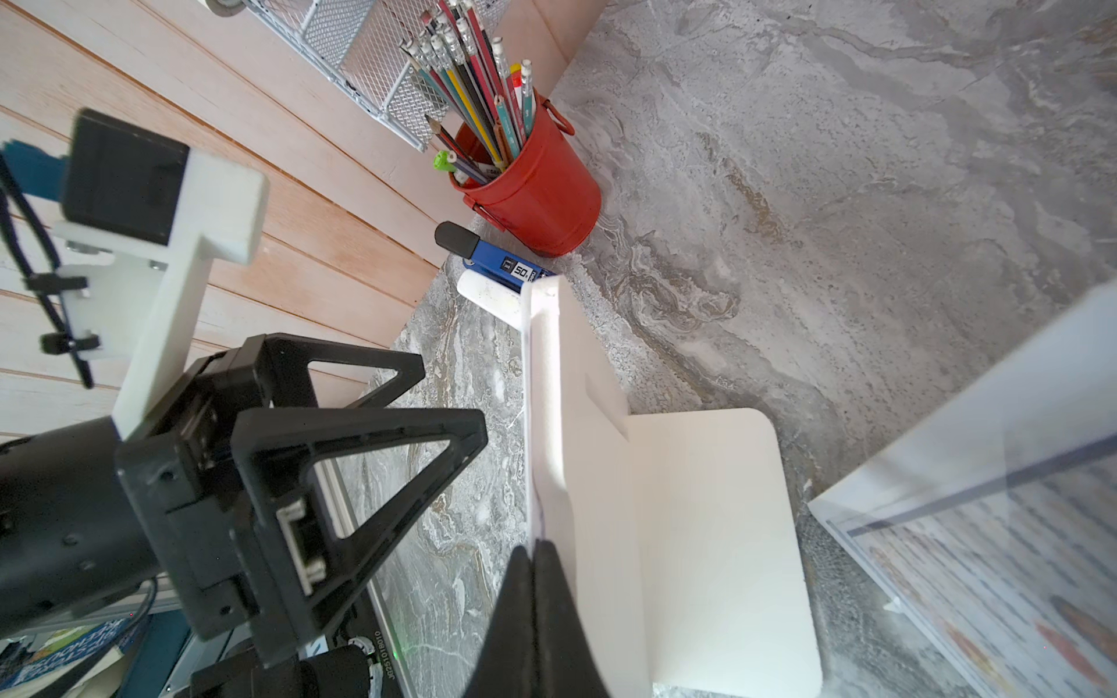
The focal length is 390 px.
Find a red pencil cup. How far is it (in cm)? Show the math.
Location: (541, 199)
Edges: (498, 226), (574, 152)
Apparent size = √((574 - 498)² + (226 - 152)²) = 106 px
True size ≈ 8.7 cm
Distance from the camera = focal length · true size / apparent size = 390 · 8.7 / 106 = 32.0 cm
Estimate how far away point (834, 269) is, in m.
0.254
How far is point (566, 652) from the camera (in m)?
0.062
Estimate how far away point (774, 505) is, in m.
0.238
